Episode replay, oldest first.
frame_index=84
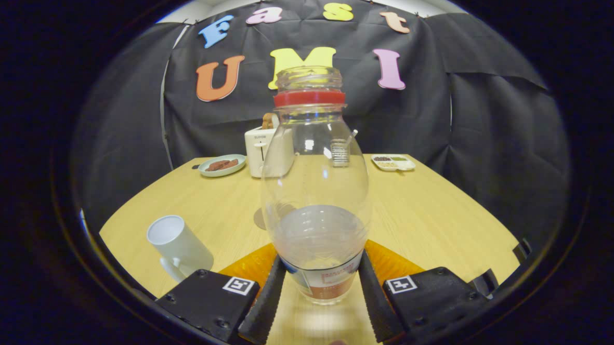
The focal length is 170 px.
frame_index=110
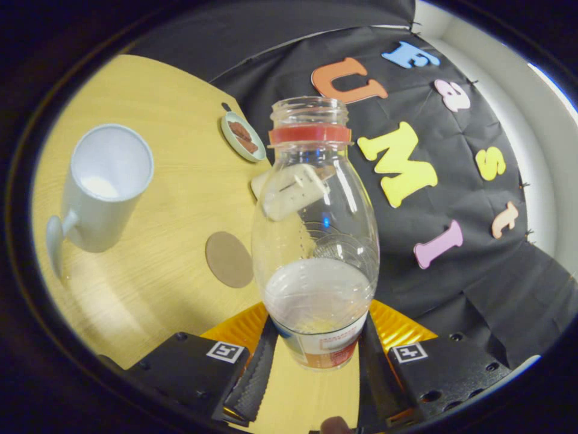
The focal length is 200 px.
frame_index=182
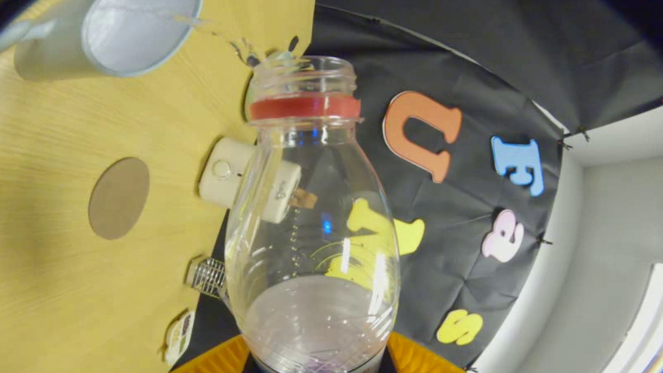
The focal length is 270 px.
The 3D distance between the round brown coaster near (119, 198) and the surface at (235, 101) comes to 29.7 centimeters.
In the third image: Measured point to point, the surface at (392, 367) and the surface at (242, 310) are 6.6 centimeters apart.
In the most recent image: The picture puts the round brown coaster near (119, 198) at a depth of 22.9 centimeters.
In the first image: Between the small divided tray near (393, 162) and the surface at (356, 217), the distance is 53.5 centimeters.
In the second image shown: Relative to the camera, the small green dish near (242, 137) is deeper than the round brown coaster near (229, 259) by 27.2 centimeters.
